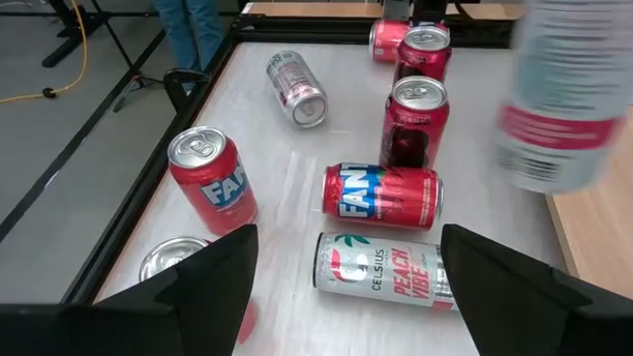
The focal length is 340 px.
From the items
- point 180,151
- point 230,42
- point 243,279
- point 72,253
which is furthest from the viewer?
point 72,253

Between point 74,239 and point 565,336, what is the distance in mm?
1723

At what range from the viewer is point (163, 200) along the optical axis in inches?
16.80

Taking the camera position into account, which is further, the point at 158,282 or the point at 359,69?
the point at 359,69

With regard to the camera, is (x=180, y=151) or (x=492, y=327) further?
(x=180, y=151)

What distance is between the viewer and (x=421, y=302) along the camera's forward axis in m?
0.30

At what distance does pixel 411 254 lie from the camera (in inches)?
11.84

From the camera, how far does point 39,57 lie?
7.717 feet

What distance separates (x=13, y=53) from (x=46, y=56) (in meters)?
0.28

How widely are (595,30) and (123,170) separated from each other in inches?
71.59

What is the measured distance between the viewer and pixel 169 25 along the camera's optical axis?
1.66m

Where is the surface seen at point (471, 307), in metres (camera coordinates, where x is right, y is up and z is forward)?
(0.041, -0.034, 0.088)

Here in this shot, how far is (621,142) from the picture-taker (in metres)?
0.38

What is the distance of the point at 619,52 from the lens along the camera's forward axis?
0.14 m

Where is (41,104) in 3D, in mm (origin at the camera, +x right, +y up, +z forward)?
(-1665, 449, 2008)

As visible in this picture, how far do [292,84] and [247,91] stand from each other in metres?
0.12

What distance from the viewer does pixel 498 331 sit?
0.254ft

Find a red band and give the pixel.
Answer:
(560, 128)
